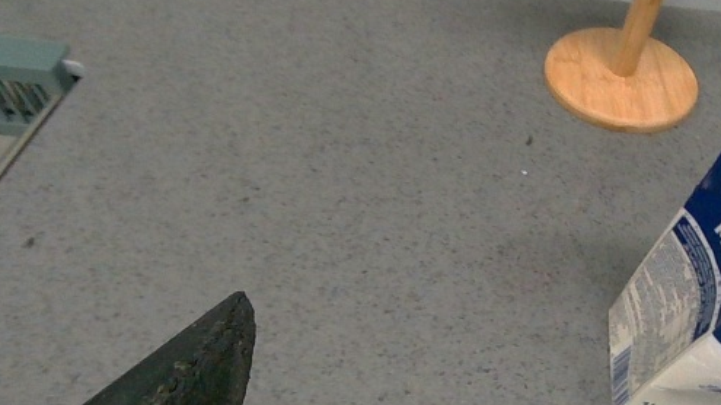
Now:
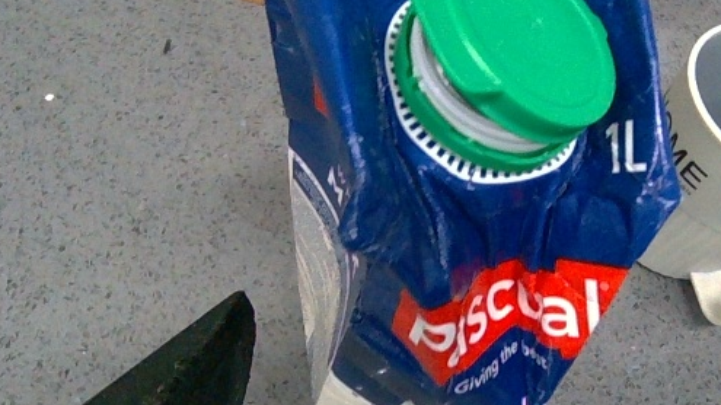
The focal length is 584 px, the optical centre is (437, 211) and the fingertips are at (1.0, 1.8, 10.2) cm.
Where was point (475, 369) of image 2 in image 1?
out of view
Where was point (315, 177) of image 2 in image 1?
[699, 228]
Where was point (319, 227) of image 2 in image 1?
[682, 264]
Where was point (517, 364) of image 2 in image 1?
out of view
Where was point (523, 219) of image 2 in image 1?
out of view
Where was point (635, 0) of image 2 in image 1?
out of view
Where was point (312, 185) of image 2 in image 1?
[693, 233]
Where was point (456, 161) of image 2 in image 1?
out of view
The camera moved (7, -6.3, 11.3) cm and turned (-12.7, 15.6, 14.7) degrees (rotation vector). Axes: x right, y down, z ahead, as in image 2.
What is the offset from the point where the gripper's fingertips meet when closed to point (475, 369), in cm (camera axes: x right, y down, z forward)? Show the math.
Same point in image 1: out of view, so can't triangulate
Depth ≈ 9.8 cm
Right of the camera = (x - centre x) × depth / focal length = (475 - 437) × 9.8 / 584 = 0.6 cm
Down from the camera = (y - centre y) × depth / focal length = (369 - 211) × 9.8 / 584 = 2.7 cm
Offset = (right, down, depth) - fingertips = (0.6, 2.7, 9.8) - (1.0, 1.8, 10.2) = (-0.4, 0.9, -0.4) cm
If I closed now, would that point be between the fingertips? yes
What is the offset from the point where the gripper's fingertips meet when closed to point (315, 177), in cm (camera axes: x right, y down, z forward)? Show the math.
Same point in image 1: (699, 228)
Lens distortion: small
Without the rotation = (699, 228) rotated by (12.7, -15.6, -14.7) degrees = (510, 57)
Shift in x = 510 - 315 = 195 px
Pixels from centre = 510 - 437 = 73 px
Depth = (focal length × move right - pixels from centre × move ahead) / shift = (584 × 7 - 73 × 11.3) / 195 = (4088 - 824.9) / 195 = 3263.1 / 195 = 16.7 cm
Right of the camera = (x - centre x) × depth / focal length = (315 - 437) × 16.7 / 584 = -3.5 cm
Down from the camera = (y - centre y) × depth / focal length = (177 - 211) × 16.7 / 584 = -1.0 cm
Offset = (right, down, depth) - fingertips = (-3.5, -1.0, 16.7) - (1.0, 1.8, 10.2) = (-4.5, -2.8, 6.5) cm
If I closed now, would that point be between the fingertips? no
